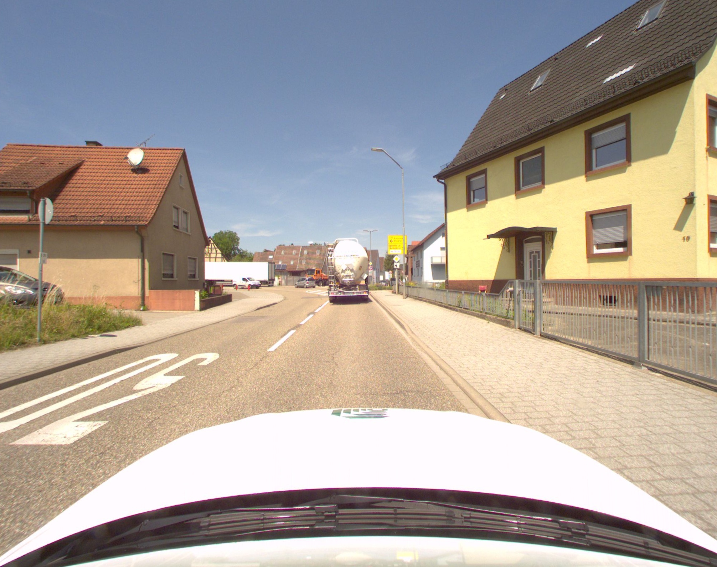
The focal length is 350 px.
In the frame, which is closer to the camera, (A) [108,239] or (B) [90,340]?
(B) [90,340]

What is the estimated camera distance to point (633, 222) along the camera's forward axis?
10840 millimetres

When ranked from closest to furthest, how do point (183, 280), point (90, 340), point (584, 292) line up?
point (584, 292) → point (90, 340) → point (183, 280)

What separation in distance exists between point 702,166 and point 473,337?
8385mm

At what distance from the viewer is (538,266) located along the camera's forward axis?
14179 mm

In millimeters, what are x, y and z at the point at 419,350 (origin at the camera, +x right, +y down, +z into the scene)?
(1287, 1385, 7350)

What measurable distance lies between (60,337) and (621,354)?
1168 centimetres

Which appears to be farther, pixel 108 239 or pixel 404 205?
pixel 404 205

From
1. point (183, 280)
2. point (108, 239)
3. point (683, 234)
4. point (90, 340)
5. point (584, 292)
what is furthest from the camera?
point (183, 280)

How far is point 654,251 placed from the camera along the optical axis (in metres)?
10.4

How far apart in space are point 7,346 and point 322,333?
22.4 ft

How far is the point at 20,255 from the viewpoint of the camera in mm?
15484

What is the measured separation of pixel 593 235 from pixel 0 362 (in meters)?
16.0

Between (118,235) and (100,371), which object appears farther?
(118,235)

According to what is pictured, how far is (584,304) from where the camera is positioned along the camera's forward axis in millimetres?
6441

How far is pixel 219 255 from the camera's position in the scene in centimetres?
6290

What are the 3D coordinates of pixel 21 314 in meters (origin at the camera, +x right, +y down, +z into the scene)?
(-8.57, 0.77, 8.70)

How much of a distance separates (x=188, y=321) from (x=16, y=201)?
1096 centimetres

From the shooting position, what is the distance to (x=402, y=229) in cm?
2168

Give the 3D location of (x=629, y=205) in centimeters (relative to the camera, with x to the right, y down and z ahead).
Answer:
(852, -243, 1096)

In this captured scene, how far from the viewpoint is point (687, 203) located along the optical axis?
9.56 m

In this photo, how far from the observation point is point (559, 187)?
1301 centimetres

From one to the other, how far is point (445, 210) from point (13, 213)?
68.7ft
